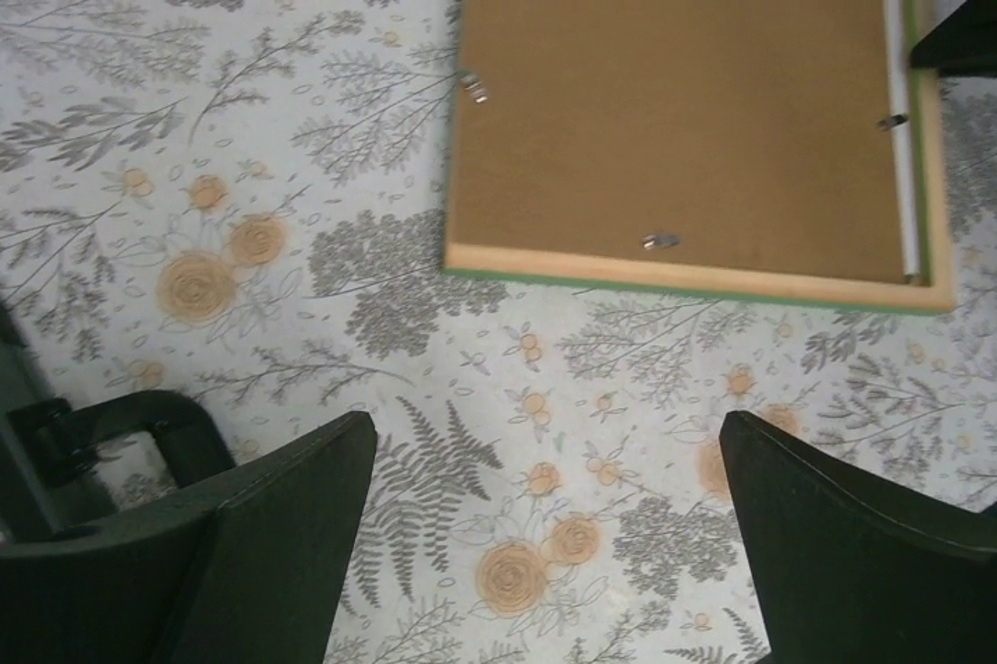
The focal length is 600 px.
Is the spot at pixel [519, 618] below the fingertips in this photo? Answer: Yes.
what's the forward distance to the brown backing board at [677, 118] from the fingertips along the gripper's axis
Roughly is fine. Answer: About 11 inches, forward only.
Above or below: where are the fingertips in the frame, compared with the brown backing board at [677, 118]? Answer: The fingertips appear below the brown backing board at [677, 118] in the frame.
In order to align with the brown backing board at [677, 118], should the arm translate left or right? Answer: From what I can see, right.
